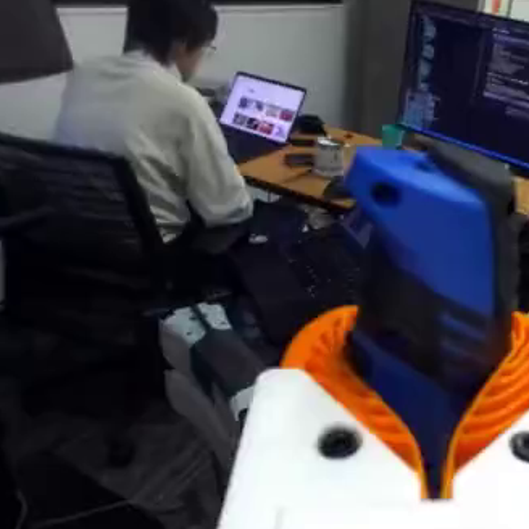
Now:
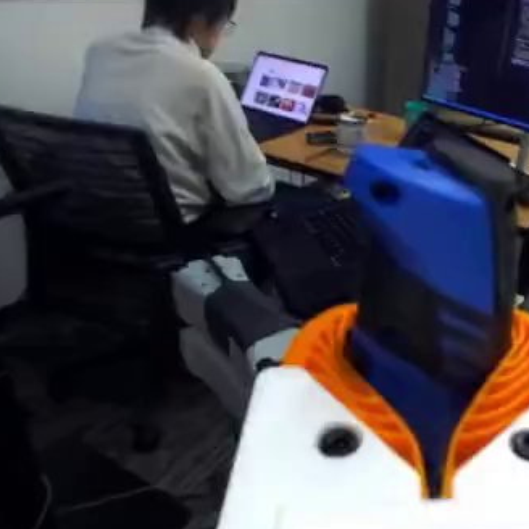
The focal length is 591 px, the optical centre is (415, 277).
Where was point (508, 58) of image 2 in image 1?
[480, 91]
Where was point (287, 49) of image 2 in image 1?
[266, 71]
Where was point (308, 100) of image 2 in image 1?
[286, 124]
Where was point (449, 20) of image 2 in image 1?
[424, 51]
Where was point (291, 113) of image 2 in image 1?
[269, 135]
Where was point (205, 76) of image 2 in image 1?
[186, 101]
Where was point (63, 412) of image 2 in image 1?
[37, 426]
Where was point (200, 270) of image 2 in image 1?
[185, 318]
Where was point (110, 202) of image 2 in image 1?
[90, 223]
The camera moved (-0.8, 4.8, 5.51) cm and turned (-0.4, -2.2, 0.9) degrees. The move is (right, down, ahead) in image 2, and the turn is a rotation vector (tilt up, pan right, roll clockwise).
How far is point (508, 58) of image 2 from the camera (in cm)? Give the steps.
Same point in image 1: (480, 91)
Lens distortion: small
Without the rotation = (480, 91) rotated by (0.4, 2.2, -0.9) degrees = (500, 84)
Parallax in y = 84 - 58 = 26 px
Pixels from centre = 84 - 277 = -193 px
Depth = (focal length * move down - pixels from centre * move ahead) / parallax = (591 * 4.8 - (-193) * 5.51) / 26 = (2836.8 - (-1063.43)) / 26 = 3900.23 / 26 = 150.0 cm
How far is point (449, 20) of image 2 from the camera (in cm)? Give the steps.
Same point in image 1: (424, 51)
Lens distortion: small
Without the rotation = (424, 51) rotated by (0.4, 2.2, -0.9) degrees = (443, 46)
Parallax in y = 46 - 20 = 26 px
Pixels from centre = 46 - 277 = -231 px
Depth = (focal length * move down - pixels from centre * move ahead) / parallax = (591 * 4.8 - (-231) * 5.51) / 26 = (2836.8 - (-1272.81)) / 26 = 4109.61 / 26 = 158.1 cm
